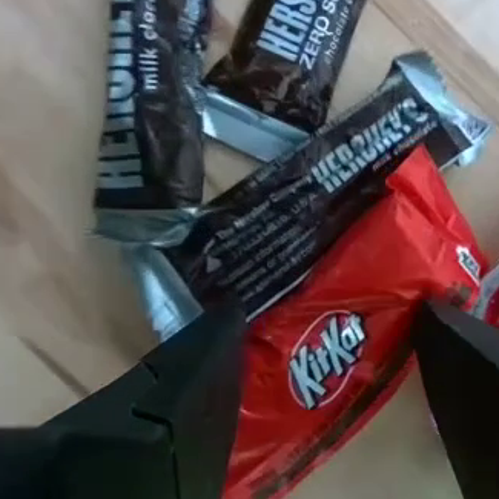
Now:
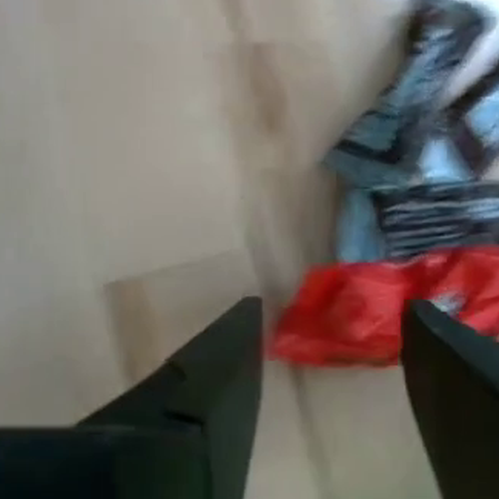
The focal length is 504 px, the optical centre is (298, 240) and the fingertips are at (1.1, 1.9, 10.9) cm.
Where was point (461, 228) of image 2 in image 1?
[314, 215]
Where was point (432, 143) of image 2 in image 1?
[212, 117]
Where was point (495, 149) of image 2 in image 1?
[328, 61]
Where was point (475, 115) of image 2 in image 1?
[275, 29]
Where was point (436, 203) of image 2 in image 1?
[268, 199]
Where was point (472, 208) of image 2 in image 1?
[317, 177]
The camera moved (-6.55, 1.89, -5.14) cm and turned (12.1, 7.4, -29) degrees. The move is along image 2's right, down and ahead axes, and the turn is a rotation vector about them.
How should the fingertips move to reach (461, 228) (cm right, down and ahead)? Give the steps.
In image 1: (314, 215)
Lens distortion: small
Corrected for the turn = (314, 215) rotated by (-12.1, -7.4, 29) degrees = (235, 313)
Shift in x = 235 − 461 = -226 px
Pixels from centre = 235 − 298 = -63 px
Depth = (focal length × move right − pixels from centre × move ahead) ÷ shift = (504 × (-6.55) − (-63) × (-5.14)) ÷ (-226) = (-3301.2 − 323.82) ÷ (-226) = -3625.02 ÷ (-226) = 16.0 cm
Right of the camera = (x − centre x) × depth ÷ focal length = (461 − 298) × 16.0 ÷ 504 = 5.2 cm
Down from the camera = (y − centre y) × depth ÷ focal length = (228 − 240) × 16.0 ÷ 504 = -0.4 cm
From the fingertips = (right, down, depth) − fingertips = (5.2, -0.4, 16.0) − (1.1, 1.9, 10.9) = (4.1, -2.3, 5.1) cm
Between the fingers? no
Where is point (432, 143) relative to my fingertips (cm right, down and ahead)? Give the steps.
In image 1: (212, 117)
Lens distortion: small
Corrected for the turn = (212, 117) rotated by (-12.1, -7.4, 29) degrees = (194, 178)
Shift in x = 194 − 432 = -238 px
Pixels from centre = 194 − 298 = -104 px
Depth = (focal length × move right − pixels from centre × move ahead) ÷ shift = (504 × (-6.55) − (-104) × (-5.14)) ÷ (-238) = (-3301.2 − 534.56) ÷ (-238) = -3835.76 ÷ (-238) = 16.1 cm
Right of the camera = (x − centre x) × depth ÷ focal length = (432 − 298) × 16.1 ÷ 504 = 4.3 cm
Down from the camera = (y − centre y) × depth ÷ focal length = (143 − 240) × 16.1 ÷ 504 = -3.1 cm
From the fingertips = (right, down, depth) − fingertips = (4.3, -3.1, 16.1) − (1.1, 1.9, 10.9) = (3.2, -5.0, 5.2) cm
Between the fingers? no
